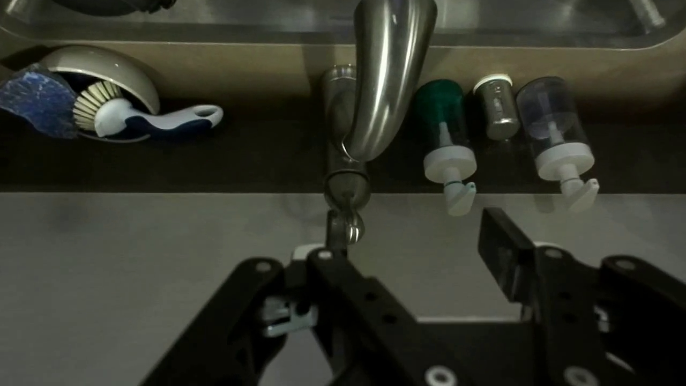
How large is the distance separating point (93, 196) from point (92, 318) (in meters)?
0.15

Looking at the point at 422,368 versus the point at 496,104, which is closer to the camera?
the point at 422,368

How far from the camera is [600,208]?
53.6cm

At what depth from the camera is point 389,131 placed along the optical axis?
0.26m

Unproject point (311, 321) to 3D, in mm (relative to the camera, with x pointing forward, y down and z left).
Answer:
(120, 39, 11)

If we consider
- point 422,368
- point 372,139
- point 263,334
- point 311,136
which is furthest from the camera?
point 311,136

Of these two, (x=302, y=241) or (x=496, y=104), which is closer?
(x=496, y=104)

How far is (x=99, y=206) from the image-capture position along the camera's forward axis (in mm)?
503

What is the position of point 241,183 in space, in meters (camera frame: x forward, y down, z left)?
(0.514, -0.014, 0.136)

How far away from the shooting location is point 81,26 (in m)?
0.42

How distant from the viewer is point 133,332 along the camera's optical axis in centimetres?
45.8

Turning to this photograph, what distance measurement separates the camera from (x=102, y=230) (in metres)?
0.49

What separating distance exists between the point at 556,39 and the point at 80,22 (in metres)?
0.53

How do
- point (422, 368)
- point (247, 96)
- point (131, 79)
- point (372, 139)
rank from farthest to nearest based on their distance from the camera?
point (247, 96), point (131, 79), point (372, 139), point (422, 368)

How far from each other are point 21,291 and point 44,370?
97 mm

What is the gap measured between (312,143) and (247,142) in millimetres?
86

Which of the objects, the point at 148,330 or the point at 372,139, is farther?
the point at 148,330

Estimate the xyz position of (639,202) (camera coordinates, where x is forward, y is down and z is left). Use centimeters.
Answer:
(54.2, 1.3, -40.5)

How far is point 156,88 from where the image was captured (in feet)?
1.58

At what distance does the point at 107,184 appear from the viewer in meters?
0.51

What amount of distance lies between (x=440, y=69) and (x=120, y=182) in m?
0.42

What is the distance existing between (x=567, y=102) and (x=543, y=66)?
2.04 inches

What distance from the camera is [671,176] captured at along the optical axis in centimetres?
55.3
